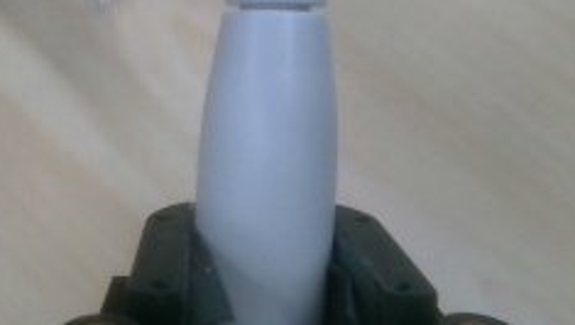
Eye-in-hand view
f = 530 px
### Does the spot at x=42, y=118 sit beyond the 20 inches mark from the camera?
no

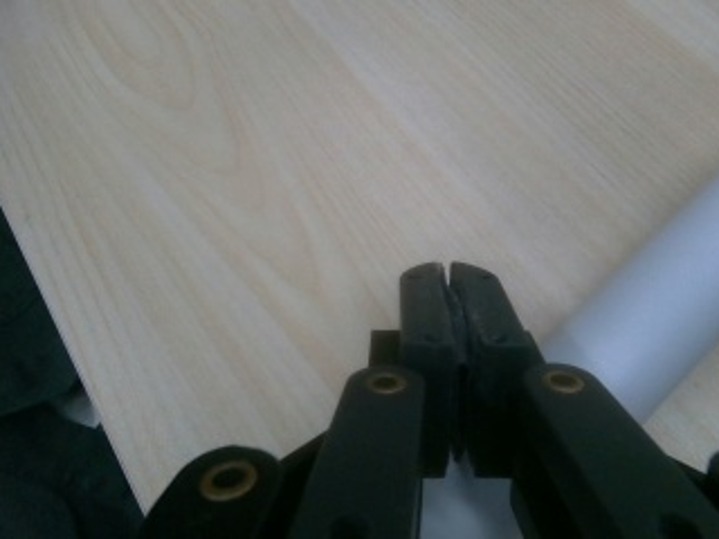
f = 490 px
### Does the spot at x=670, y=133 sit beyond the 2 inches mark from the camera?
yes

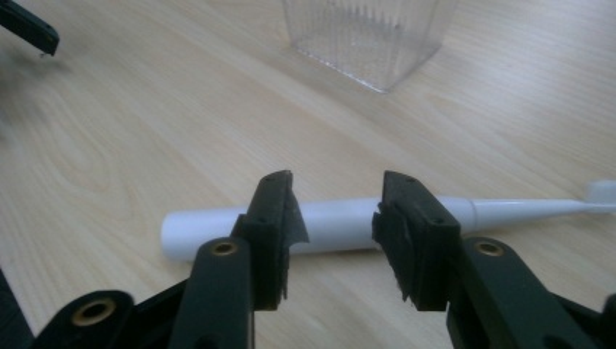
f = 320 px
### Does the spot at x=114, y=153 sit beyond the 20 inches mark from the camera?
no

